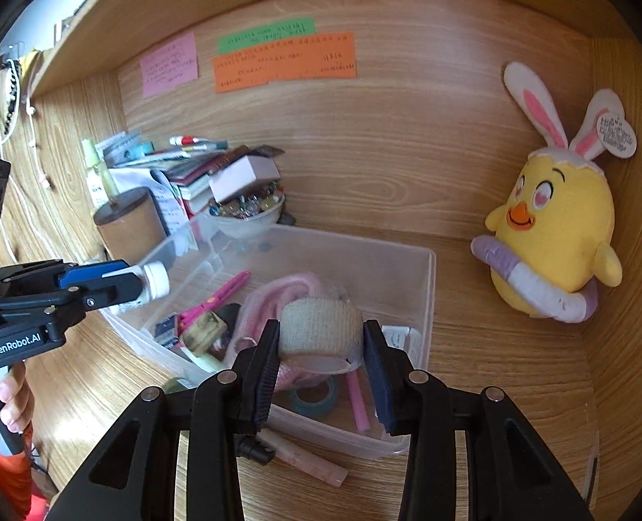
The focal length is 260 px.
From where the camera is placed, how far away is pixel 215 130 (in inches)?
13.71

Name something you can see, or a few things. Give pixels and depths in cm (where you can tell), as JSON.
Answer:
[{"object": "pink tube", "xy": [304, 459], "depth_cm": 13.5}, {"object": "beige bandage roll", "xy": [319, 331], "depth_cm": 10.4}, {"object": "teal tape ring", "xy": [314, 399]}, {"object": "yellow plush chick", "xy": [548, 242]}]

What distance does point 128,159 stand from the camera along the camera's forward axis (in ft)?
1.162

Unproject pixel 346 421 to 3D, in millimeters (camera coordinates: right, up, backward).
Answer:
(19, -120, -167)

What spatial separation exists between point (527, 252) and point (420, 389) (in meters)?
0.192

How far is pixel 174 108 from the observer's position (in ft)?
1.107

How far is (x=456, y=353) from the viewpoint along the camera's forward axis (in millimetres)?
203

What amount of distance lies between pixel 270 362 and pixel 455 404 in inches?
2.64

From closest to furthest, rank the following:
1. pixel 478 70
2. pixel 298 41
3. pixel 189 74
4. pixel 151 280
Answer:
pixel 151 280 → pixel 478 70 → pixel 298 41 → pixel 189 74

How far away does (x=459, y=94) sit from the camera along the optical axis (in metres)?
0.225

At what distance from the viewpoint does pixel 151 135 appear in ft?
1.244

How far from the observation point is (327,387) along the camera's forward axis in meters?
0.180

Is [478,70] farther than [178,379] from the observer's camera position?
Yes

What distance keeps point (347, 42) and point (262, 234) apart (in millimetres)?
250

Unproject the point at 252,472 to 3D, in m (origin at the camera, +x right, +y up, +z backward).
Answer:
(-0.049, -0.151, -0.135)

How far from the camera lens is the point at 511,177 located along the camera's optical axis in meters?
0.257

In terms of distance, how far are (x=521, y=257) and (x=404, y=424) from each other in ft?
0.660

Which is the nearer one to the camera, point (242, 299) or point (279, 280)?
point (279, 280)
